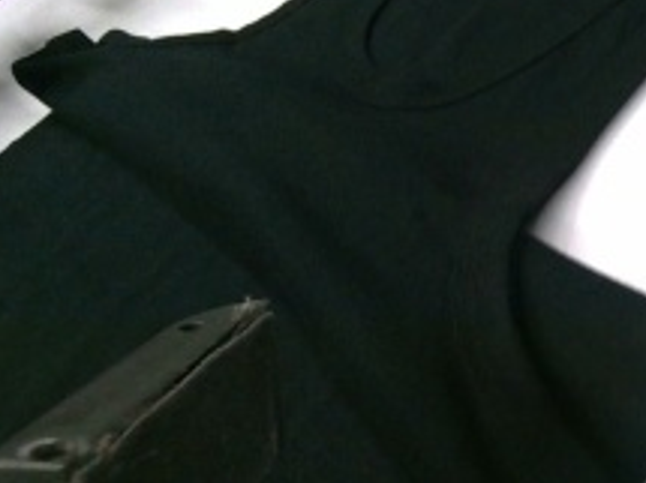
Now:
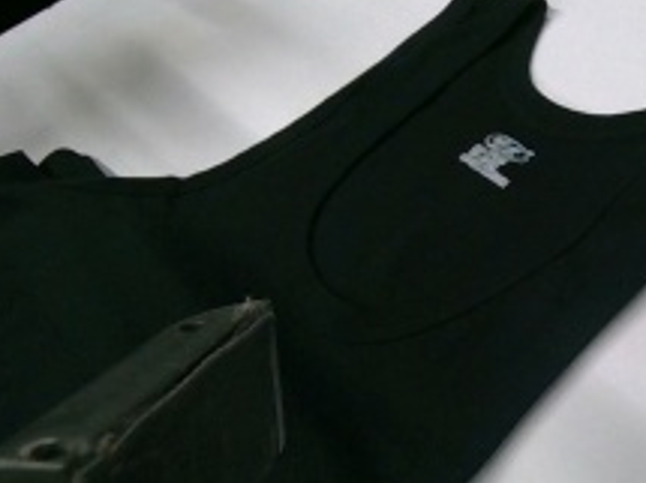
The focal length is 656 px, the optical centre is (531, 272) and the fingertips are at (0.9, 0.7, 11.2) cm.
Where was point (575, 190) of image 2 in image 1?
out of view
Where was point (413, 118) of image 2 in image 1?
out of view
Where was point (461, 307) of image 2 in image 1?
[526, 63]
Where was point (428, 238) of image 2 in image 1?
[483, 20]
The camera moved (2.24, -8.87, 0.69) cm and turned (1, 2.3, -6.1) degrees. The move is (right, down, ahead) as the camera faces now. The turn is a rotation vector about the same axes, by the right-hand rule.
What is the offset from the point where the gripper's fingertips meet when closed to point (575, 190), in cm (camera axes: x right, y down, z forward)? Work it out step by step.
In image 1: out of view, so can't triangulate
Depth by eye ≈ 26.2 cm
Right of the camera = (x - centre x) · depth / focal length = (575 - 531) · 26.2 / 656 = 1.8 cm
Down from the camera = (y - centre y) · depth / focal length = (190 - 272) · 26.2 / 656 = -3.3 cm
Offset = (right, down, depth) - fingertips = (1.8, -3.3, 26.2) - (0.9, 0.7, 11.2) = (0.9, -4.0, 15.0) cm
Between the fingers? no
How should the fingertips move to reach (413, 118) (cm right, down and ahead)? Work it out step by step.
In image 1: out of view, so can't triangulate
Depth by eye ≈ 31.2 cm
Right of the camera = (x - centre x) · depth / focal length = (413 - 531) · 31.2 / 656 = -5.6 cm
Down from the camera = (y - centre y) · depth / focal length = (118 - 272) · 31.2 / 656 = -7.3 cm
Offset = (right, down, depth) - fingertips = (-5.6, -7.3, 31.2) - (0.9, 0.7, 11.2) = (-6.5, -8.0, 20.0) cm
Between the fingers? no
